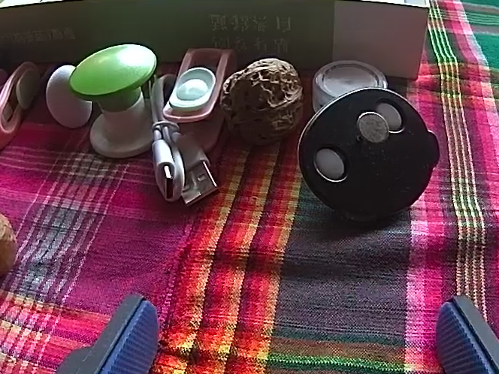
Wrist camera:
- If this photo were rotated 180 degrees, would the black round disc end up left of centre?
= yes
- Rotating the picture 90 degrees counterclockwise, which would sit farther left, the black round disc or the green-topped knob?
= the green-topped knob
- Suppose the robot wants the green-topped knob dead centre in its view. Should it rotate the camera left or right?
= left
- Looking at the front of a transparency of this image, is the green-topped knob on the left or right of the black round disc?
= left
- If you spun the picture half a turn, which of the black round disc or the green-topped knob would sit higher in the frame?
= the black round disc
